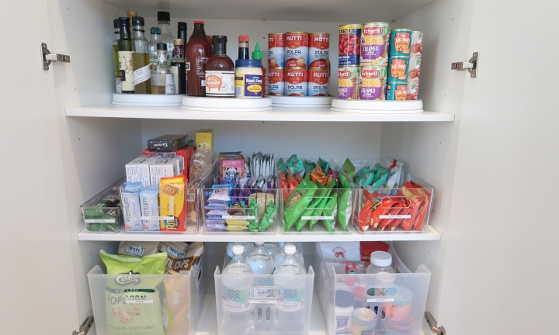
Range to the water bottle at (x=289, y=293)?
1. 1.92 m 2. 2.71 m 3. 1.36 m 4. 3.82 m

3

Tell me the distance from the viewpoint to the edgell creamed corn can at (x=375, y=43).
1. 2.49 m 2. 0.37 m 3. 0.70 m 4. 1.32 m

4

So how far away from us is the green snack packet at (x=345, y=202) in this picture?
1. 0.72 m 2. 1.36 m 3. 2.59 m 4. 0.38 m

2

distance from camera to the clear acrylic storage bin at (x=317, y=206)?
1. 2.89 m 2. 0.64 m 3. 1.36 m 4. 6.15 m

3

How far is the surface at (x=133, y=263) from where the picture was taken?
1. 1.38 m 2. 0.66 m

1

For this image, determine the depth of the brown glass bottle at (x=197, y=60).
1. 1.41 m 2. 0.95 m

1

